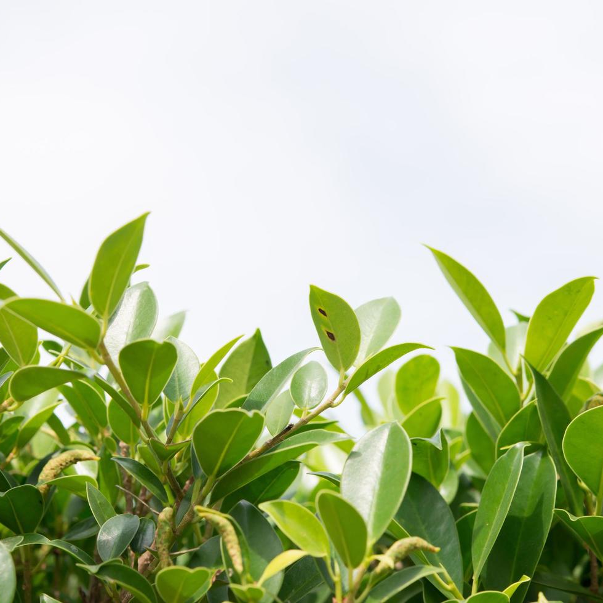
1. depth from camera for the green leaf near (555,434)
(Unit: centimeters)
About 49.2cm.
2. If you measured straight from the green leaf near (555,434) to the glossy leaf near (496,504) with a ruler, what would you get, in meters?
About 0.060m.
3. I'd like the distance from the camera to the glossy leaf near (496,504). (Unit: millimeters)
About 450mm.
